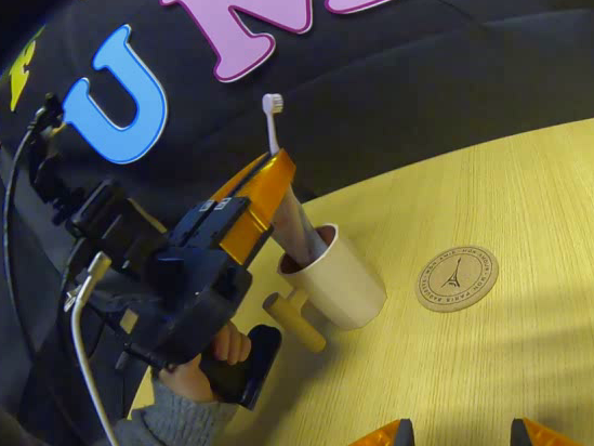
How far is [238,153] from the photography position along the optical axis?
683mm

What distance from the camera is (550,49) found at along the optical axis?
352 millimetres

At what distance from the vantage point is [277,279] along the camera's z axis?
0.59 meters

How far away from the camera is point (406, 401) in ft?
0.81

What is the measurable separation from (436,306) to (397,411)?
124mm

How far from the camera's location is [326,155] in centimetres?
64.5

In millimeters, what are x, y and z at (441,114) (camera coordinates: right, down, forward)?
(215, -208, 507)

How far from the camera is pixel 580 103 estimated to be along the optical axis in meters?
0.39

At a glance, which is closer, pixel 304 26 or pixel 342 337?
pixel 342 337

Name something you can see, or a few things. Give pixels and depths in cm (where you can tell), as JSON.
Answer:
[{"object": "round coaster", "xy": [458, 278], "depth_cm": 31.9}, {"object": "cream cup", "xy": [344, 285], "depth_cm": 35.5}, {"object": "toothbrush", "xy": [272, 105]}, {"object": "toothpaste tube", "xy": [298, 227], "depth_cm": 35.2}]

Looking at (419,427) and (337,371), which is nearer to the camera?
(419,427)

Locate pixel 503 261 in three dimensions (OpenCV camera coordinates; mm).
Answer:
(202, 41, 294)

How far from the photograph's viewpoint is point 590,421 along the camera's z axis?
12.6 centimetres

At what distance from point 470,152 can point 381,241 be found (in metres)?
0.24

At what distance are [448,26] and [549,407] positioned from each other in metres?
0.53

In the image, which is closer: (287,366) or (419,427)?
(419,427)

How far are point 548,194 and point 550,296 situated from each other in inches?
6.72

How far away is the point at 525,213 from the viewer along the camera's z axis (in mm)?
326
